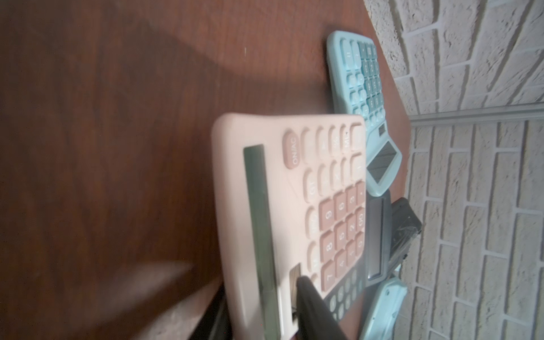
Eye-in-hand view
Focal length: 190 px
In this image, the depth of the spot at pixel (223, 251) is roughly six centimetres.
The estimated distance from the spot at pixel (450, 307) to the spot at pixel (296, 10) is eighty-three centimetres.
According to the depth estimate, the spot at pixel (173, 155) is nine centimetres from the camera.
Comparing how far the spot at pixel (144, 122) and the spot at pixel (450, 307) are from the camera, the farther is the spot at pixel (450, 307).
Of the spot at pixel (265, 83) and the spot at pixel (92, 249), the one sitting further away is the spot at pixel (265, 83).
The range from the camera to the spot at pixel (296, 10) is fourteen centimetres.
